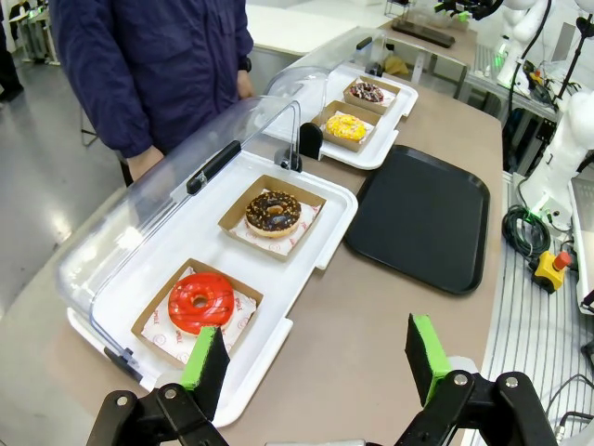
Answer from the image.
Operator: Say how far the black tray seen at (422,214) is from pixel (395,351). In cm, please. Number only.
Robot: 29.0
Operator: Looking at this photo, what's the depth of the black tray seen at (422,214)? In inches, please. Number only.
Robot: 24.6
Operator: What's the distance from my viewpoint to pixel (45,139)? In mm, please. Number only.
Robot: 2085
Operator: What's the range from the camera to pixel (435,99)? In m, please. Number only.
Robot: 0.948
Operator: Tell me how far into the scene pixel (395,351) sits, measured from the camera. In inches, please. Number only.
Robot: 17.5
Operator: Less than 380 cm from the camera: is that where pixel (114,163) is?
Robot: yes
